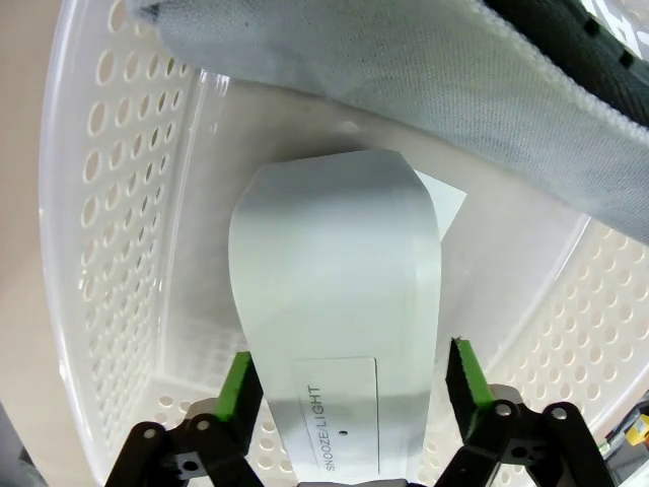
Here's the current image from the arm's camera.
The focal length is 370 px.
The camera is separated from the white block at (335, 336) by 8.7 cm.
Measured from the camera, the point at (187, 69) is 11.0 cm away.
In this image, the depth of the point at (428, 218) is roughly 7.9 cm.
The point at (484, 229) and the white block at (335, 336) sit about 10.0 cm from each other.
Looking through the camera, the point at (74, 342) is about 9.5 cm away.
The estimated distance from the point at (621, 253) to the point at (428, 218) is 12.1 cm.
